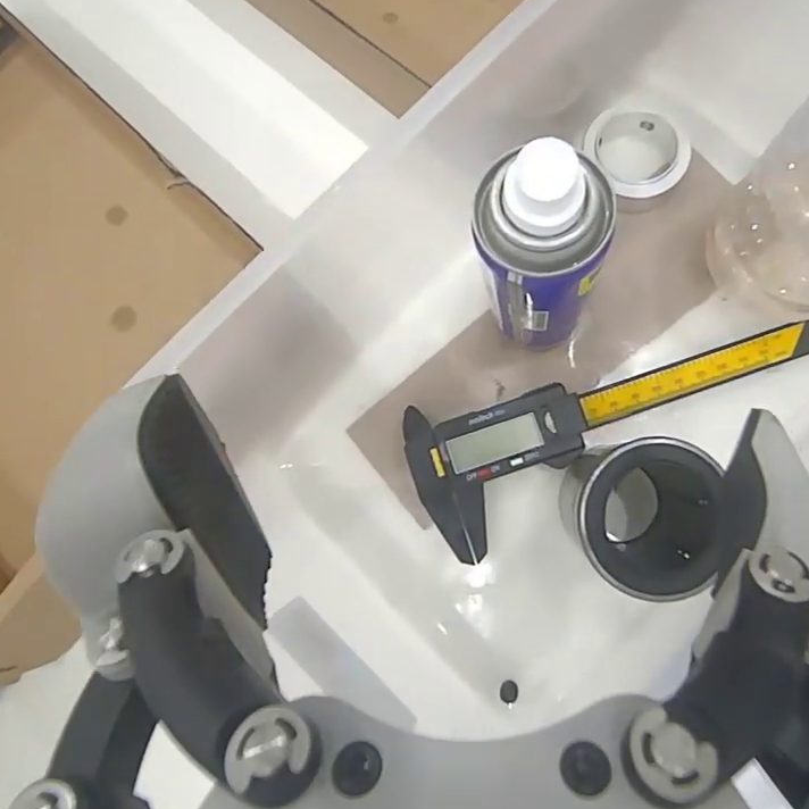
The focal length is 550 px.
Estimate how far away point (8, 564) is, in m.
0.256
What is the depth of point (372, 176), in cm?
16.8
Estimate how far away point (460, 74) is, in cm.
17.3
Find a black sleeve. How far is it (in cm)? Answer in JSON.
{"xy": [652, 516], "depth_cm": 23.3}
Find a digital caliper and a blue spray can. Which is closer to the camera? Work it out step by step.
Digital caliper: at (550, 436), depth ≈ 22.9 cm
Blue spray can: at (539, 260), depth ≈ 15.9 cm
Comparison: 15.9 < 22.9
Closer to the camera: blue spray can
